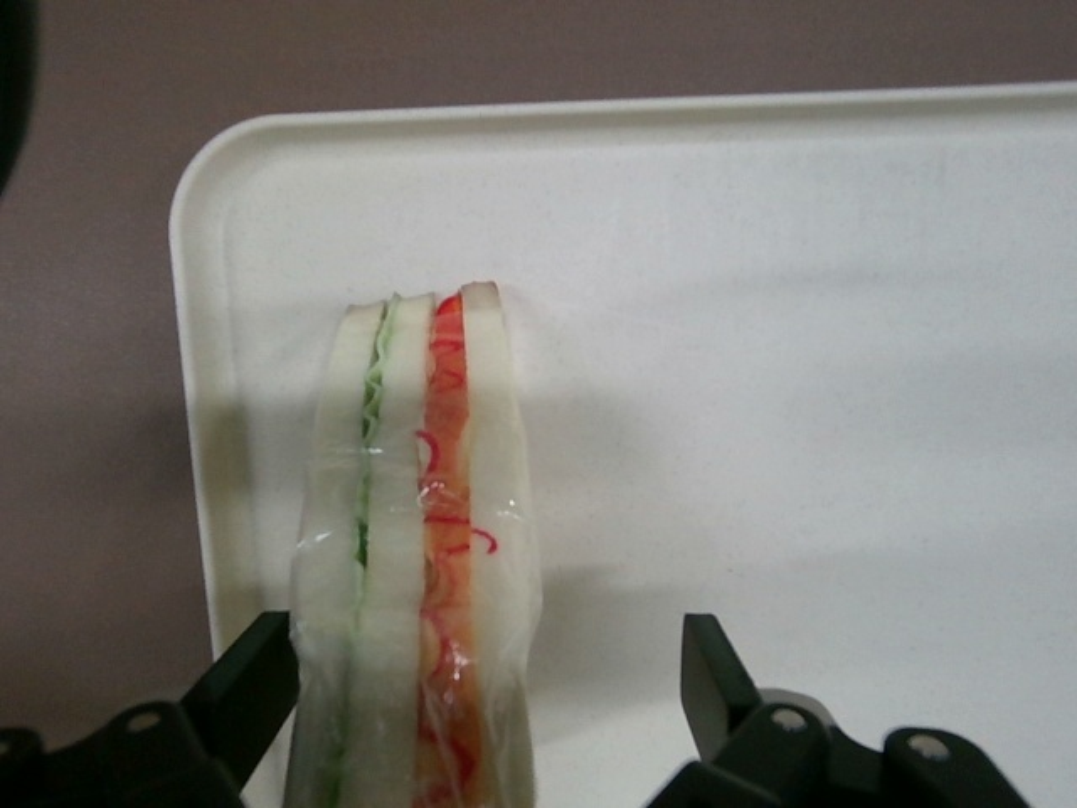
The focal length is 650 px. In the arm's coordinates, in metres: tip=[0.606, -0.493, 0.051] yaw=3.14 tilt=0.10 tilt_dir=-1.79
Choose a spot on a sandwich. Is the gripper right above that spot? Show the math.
Sandwich: at (419, 556)
Going straight down, the gripper lands at: (494, 621)
Offset right in the picture ≈ -0.014 m
Offset up in the picture ≈ 0.024 m
Picture right, in the arm's axes = (cos(yaw), sin(yaw)) = (cos(3.14), sin(3.14)) = (-1.000, 0.002)
Picture up, in the arm's axes = (-sin(yaw), cos(yaw)) = (-0.002, -1.000)
Move = offset right · picture right + offset up · picture up = -0.014 · (-1.000, 0.002) + 0.024 · (-0.002, -1.000) = (0.014, -0.024) m
New position = tip + move = (0.606, -0.493) + (0.014, -0.024) = (0.620, -0.517) m
Distance to move = √(0.014² + (-0.024)²) = 0.028 m
Lined up (within 0.02 m)? 0.028 ≥ 0.02, so no
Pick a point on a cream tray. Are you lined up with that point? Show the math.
Cream tray: at (758, 335)
Going straight down, the gripper lands at: (494, 621)
Offset right in the picture ≈ 0.083 m
Offset up in the picture ≈ 0.073 m
Picture right, in the arm's axes = (cos(yaw), sin(yaw)) = (cos(3.14), sin(3.14)) = (-1.000, 0.002)
Picture up, in the arm's axes = (-sin(yaw), cos(yaw)) = (-0.002, -1.000)
Move = offset right · picture right + offset up · picture up = 0.083 · (-1.000, 0.002) + 0.073 · (-0.002, -1.000) = (-0.083, -0.073) m
New position = tip + move = (0.606, -0.493) + (-0.083, -0.073) = (0.523, -0.566) m
Distance to move = √((-0.083)² + (-0.073)²) = 0.111 m
Lined up (within 0.02 m)? 0.111 ≥ 0.02, so no
